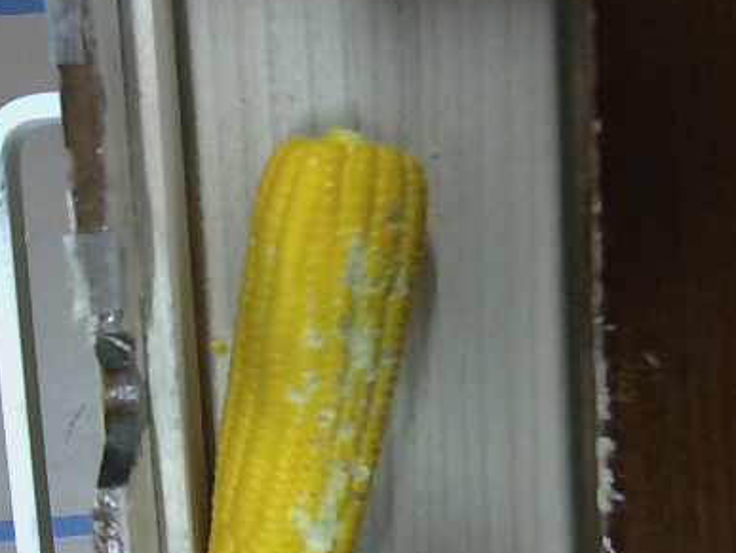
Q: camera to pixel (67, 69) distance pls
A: I'd estimate 205 millimeters.
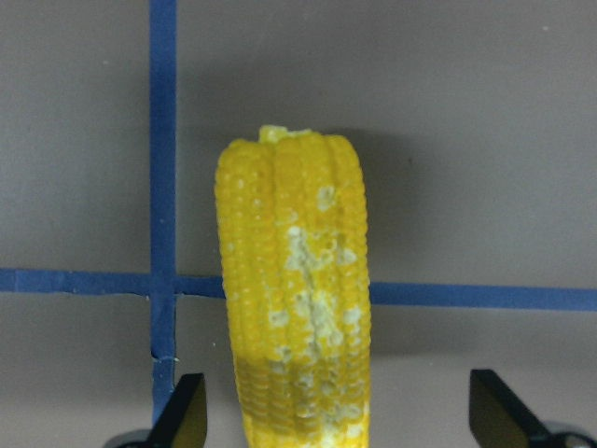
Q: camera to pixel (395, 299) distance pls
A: I'd estimate 183 millimeters.
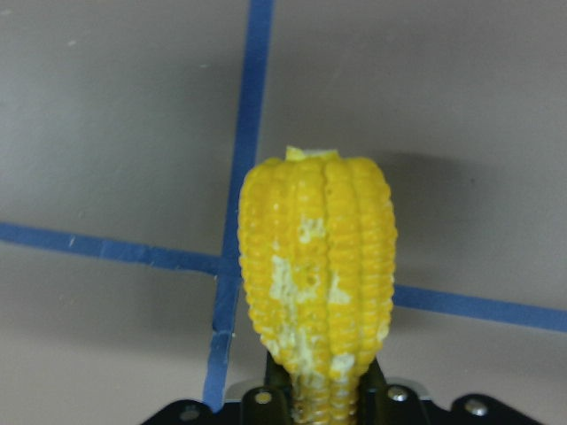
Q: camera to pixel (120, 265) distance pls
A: I'd estimate 188 millimeters.
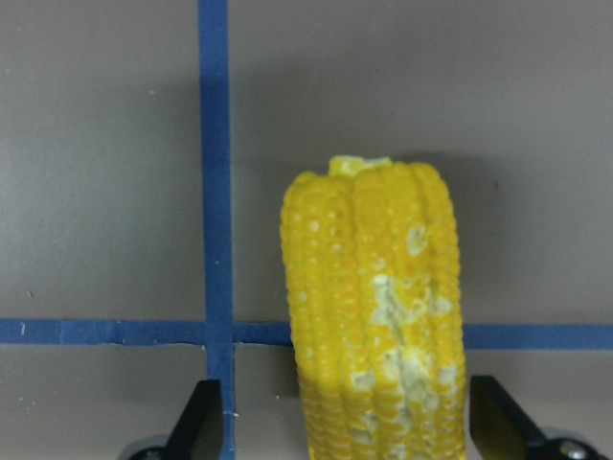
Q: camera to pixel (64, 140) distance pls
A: I'd estimate 156 millimeters.
